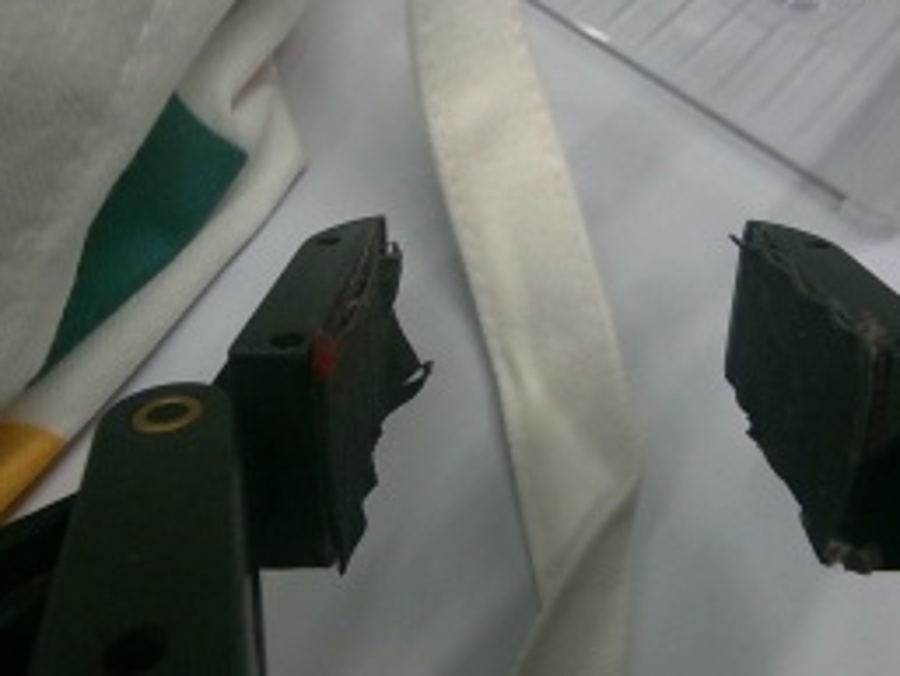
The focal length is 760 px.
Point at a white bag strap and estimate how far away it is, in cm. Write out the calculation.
Location: (495, 145)
Edge pixels: (468, 263), (586, 243)
Apparent size = sqrt((586 - 468)^2 + (263 - 243)^2) = 120 px
Physical size: about 2.2 cm
Depth = focal length * physical size / apparent size = 760 * 2.2 / 120 = 13.9 cm
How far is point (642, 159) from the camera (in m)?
0.166
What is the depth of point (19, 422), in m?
0.120
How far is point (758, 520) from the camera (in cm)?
12.8
